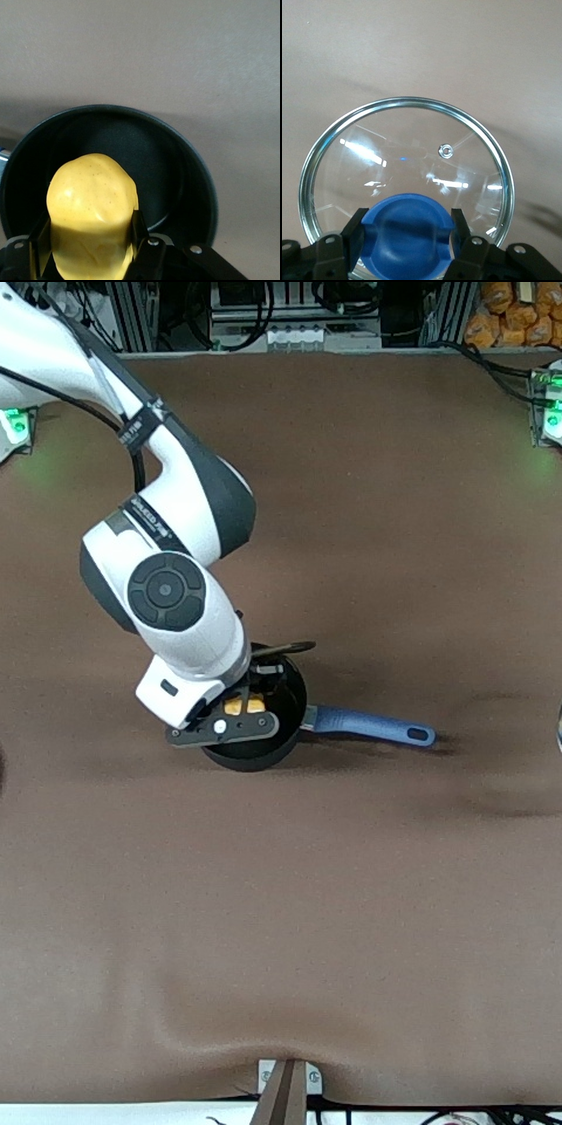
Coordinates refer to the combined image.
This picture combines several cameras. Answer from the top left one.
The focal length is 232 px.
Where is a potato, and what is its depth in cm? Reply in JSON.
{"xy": [92, 217], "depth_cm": 12.8}
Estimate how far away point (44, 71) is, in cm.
24.2
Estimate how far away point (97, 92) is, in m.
0.238
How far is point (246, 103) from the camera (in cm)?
22.5
